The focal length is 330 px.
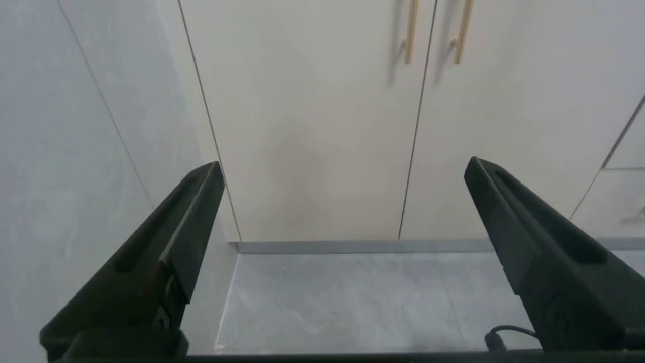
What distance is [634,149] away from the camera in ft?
2.21

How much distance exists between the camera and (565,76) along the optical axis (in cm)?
57.6

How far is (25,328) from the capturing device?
0.30m

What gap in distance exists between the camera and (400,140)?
64.6 centimetres

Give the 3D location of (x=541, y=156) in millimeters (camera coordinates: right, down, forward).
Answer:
(457, -59, 679)

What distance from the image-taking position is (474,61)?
0.56 meters

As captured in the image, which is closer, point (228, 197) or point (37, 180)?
point (37, 180)

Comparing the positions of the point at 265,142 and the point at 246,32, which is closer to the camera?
the point at 246,32

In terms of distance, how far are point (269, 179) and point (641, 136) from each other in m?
0.76

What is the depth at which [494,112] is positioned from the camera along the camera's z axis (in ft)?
2.02

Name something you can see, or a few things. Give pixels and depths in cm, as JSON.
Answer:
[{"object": "floor", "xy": [343, 301], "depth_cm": 79.7}]

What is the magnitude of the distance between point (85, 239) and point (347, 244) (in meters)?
0.63

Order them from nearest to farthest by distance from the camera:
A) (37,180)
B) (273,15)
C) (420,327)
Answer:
1. (37,180)
2. (273,15)
3. (420,327)

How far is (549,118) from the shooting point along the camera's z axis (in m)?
0.62

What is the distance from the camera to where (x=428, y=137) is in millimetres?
643

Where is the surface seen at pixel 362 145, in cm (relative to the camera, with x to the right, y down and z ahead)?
(7.8, -7.8, 64.9)

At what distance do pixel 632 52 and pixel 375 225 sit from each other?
0.56m
